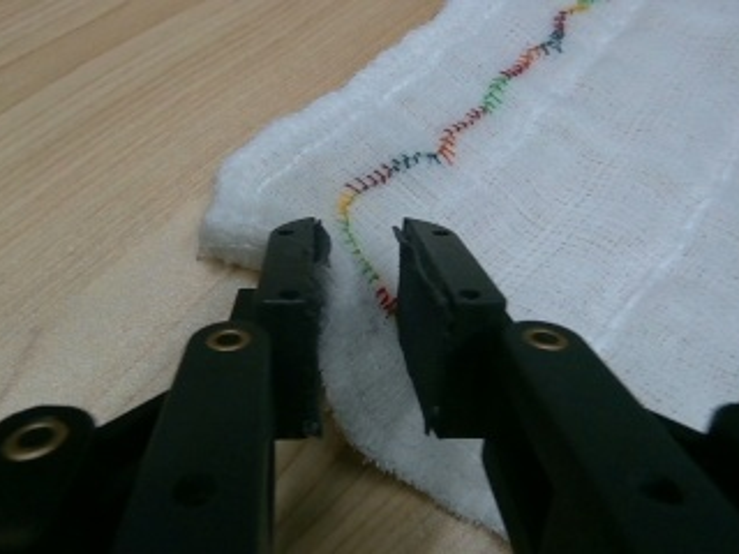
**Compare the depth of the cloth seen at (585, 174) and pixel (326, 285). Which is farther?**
The cloth seen at (585, 174)

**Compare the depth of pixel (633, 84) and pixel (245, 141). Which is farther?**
Pixel (633, 84)

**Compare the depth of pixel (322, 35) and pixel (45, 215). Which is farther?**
Pixel (322, 35)

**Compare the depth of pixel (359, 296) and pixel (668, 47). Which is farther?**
Pixel (668, 47)

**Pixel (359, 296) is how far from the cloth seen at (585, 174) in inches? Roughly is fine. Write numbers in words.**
Three inches

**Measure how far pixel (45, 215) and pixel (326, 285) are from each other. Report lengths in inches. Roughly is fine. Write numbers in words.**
Three inches

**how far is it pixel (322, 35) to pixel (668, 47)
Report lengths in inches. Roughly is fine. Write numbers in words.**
Four inches

